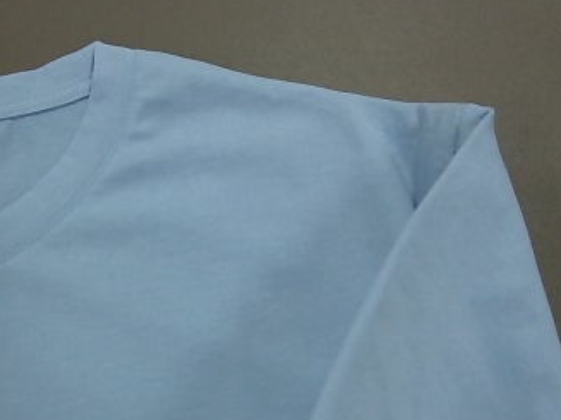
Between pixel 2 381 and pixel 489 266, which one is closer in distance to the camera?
pixel 2 381

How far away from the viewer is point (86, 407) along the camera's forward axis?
10.05 inches

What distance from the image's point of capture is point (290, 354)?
0.890 feet

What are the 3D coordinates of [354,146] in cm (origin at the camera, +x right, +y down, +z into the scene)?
(2.9, -2.5, 31.8)

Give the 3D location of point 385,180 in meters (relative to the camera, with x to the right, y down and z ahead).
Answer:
(0.040, -0.011, 0.311)

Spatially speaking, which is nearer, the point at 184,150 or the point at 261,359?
the point at 261,359

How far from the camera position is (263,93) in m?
0.329

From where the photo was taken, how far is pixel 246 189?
305 millimetres

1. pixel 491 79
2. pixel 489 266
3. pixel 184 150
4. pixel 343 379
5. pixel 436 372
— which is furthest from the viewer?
pixel 491 79

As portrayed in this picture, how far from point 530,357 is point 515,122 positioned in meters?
0.103

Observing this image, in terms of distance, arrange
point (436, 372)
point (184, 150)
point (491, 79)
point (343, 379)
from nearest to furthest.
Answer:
point (343, 379) → point (436, 372) → point (184, 150) → point (491, 79)

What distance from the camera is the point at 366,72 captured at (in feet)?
1.117

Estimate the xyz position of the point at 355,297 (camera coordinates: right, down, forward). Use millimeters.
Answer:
(26, 31, 284)

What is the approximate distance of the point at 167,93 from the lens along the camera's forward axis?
32.5 centimetres

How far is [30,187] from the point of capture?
0.298m

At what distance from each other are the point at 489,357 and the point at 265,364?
0.244 ft

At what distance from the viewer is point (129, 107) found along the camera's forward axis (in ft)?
1.052

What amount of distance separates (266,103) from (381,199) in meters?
0.062

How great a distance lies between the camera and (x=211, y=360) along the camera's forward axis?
0.268m

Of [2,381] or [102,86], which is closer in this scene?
[2,381]

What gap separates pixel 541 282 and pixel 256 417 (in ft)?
0.371

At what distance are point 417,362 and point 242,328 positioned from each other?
0.197 ft

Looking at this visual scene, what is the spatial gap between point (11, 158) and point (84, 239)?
48 mm
